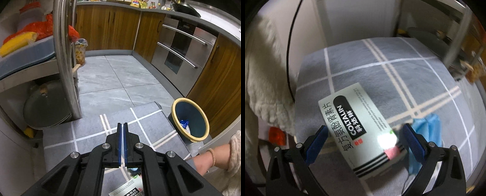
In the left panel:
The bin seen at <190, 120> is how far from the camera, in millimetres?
501mm.
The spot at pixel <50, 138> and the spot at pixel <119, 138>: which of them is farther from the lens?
The spot at pixel <50, 138>.
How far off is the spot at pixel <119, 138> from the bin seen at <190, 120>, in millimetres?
608mm.
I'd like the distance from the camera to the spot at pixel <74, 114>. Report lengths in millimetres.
330mm.
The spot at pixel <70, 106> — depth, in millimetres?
298mm.
